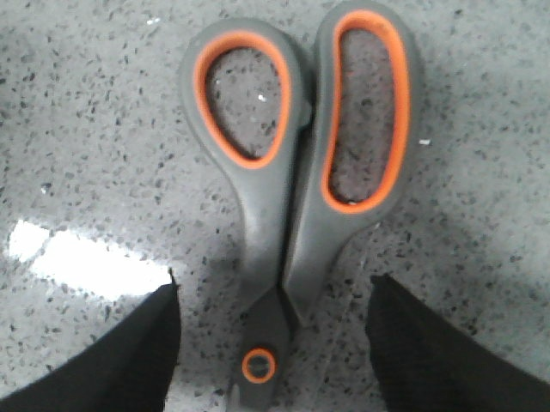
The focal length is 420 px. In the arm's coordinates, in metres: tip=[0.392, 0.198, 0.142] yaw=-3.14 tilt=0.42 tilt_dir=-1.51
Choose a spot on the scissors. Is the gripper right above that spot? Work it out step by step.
Scissors: pixel (293, 245)
Spot straight below the gripper: (281, 299)
Gap right in the picture ~ 0.005 m
Gap up in the picture ~ 0.017 m
Picture right, in the arm's axes = (cos(yaw), sin(yaw)) = (cos(-3.14), sin(-3.14)) = (-1.000, -0.002)
Picture up, in the arm's axes = (-sin(yaw), cos(yaw)) = (0.002, -1.000)
Move = gap right * picture right + gap up * picture up = 0.005 * (-1.000, -0.002) + 0.017 * (0.002, -1.000) = (-0.005, -0.017) m
New position = tip + move = (0.392, 0.198) + (-0.005, -0.017) = (0.387, 0.181) m
Distance to move = sqrt((-0.005)**2 + (-0.017)**2) = 0.018 m
Lined up (within 0.02 m)? 0.018 < 0.02, so yes
